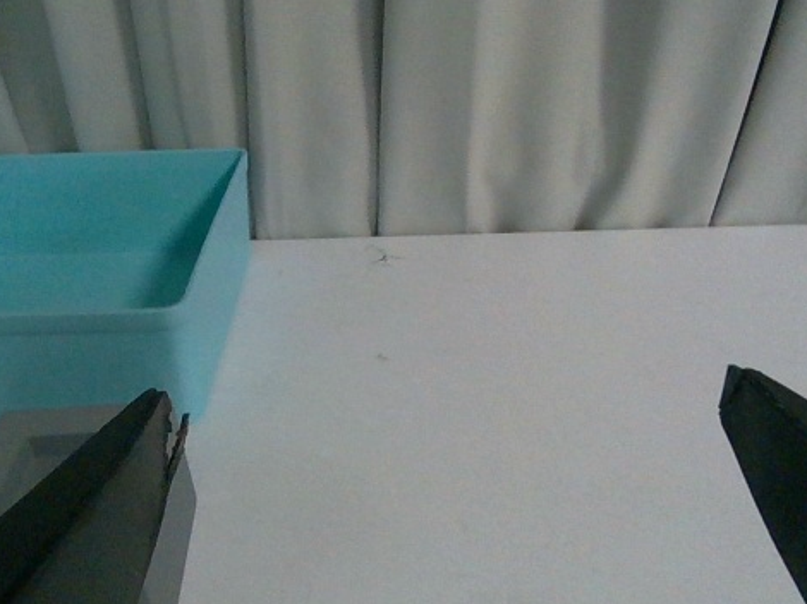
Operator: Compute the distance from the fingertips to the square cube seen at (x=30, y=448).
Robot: 31.6 cm.
